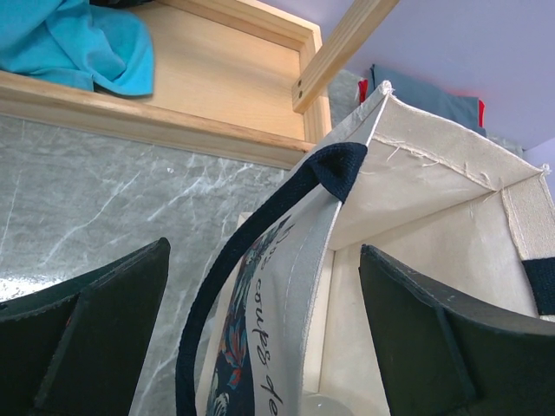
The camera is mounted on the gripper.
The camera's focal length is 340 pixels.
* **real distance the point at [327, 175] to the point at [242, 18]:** 43 cm
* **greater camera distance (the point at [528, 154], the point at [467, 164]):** The point at [528, 154]
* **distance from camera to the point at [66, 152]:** 35 cm
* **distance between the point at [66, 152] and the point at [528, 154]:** 96 cm
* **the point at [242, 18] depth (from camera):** 50 cm
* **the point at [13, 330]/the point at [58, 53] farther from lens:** The point at [58, 53]
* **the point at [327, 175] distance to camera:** 17 cm
